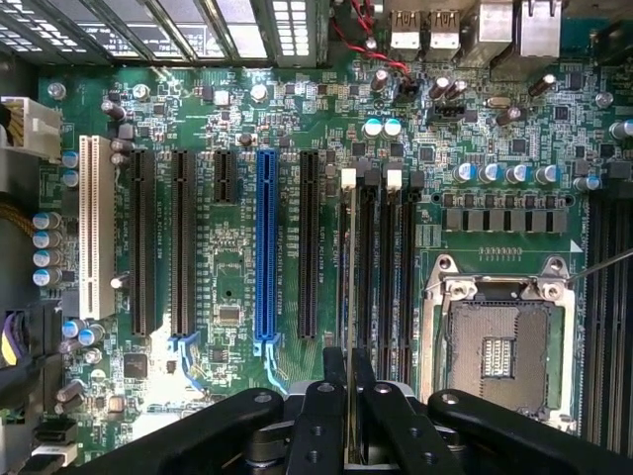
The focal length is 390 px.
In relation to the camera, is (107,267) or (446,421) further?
(107,267)

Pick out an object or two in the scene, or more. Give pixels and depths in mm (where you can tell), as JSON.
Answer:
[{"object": "ram", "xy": [348, 287]}, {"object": "bare CPU socket", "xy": [495, 346], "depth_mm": 193}, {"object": "white end clip", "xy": [348, 178], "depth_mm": 175}]

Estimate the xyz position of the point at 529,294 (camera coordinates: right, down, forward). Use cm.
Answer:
(10.6, 2.6, 19.2)

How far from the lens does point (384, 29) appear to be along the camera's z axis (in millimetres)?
181

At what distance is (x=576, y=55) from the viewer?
7.47 inches

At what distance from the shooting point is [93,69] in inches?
7.54

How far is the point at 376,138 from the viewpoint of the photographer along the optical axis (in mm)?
192

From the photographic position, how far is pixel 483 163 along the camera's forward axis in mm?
193

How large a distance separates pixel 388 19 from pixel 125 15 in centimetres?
11.1

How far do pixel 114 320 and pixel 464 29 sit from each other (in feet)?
0.719

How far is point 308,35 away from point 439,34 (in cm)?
6.2

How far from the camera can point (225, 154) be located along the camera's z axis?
0.608 ft

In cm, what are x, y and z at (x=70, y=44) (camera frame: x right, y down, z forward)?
(-10.9, -8.8, 17.1)

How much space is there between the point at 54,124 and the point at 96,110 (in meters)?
0.020

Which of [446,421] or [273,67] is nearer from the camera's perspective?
[446,421]

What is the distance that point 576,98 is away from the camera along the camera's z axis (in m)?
0.191

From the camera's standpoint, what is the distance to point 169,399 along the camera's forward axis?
0.197 meters
